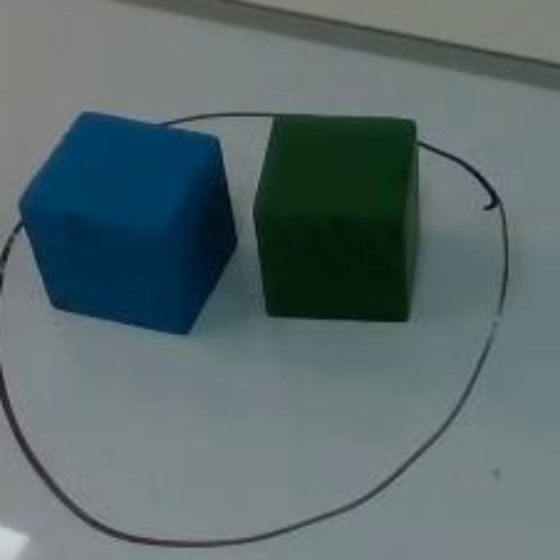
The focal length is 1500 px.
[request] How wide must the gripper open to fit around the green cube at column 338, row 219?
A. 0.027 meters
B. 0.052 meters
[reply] B. 0.052 meters
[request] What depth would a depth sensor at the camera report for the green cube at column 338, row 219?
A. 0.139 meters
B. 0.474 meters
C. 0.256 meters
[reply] B. 0.474 meters
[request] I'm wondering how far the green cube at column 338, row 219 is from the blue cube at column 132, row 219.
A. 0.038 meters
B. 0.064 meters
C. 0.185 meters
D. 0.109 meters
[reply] B. 0.064 meters
